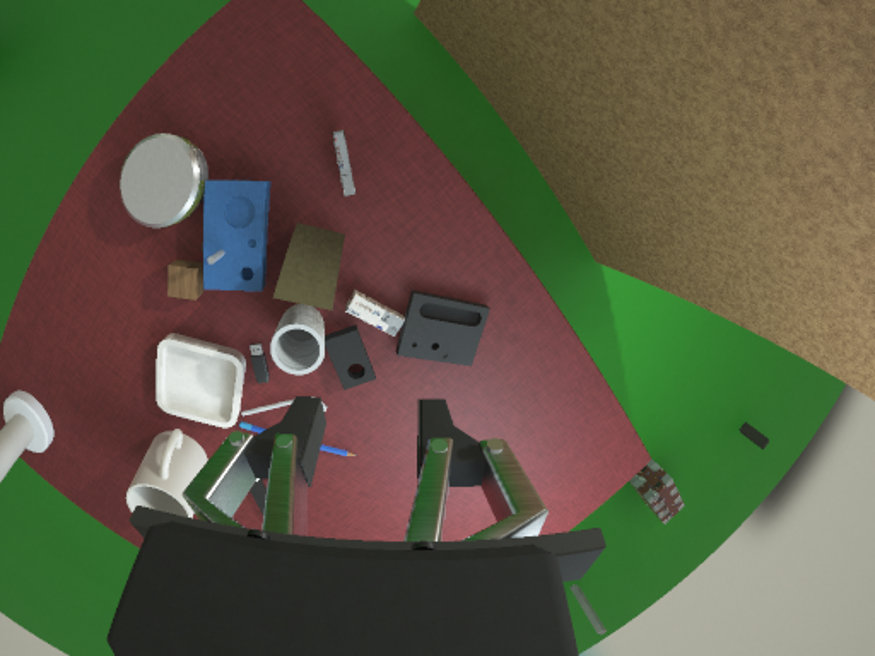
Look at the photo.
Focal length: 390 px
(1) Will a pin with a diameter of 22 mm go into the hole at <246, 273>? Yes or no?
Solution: no
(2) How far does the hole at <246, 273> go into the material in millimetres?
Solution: 12
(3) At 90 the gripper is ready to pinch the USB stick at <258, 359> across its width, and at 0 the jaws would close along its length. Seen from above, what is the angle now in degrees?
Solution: 88
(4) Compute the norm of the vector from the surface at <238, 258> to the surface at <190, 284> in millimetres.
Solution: 54
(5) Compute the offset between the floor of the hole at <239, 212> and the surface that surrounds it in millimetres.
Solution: 4
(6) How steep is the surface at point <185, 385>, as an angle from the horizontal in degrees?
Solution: 0
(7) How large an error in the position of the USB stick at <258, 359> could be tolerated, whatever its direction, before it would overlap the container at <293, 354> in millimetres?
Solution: 26
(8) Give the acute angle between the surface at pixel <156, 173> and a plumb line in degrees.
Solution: 90
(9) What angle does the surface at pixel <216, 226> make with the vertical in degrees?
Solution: 89
